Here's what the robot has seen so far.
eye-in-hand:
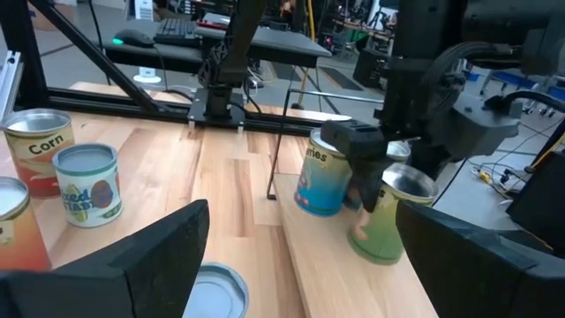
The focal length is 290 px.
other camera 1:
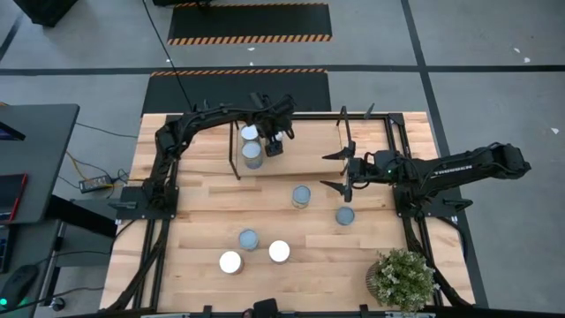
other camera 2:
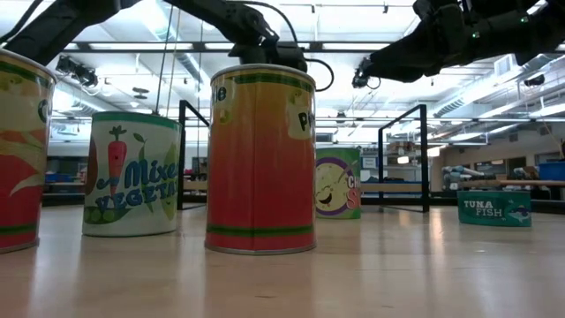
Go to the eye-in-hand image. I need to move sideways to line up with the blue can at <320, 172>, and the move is 3.8 centimetres to the right.
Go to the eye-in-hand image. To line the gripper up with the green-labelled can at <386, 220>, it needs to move 10.4 centimetres to the right.
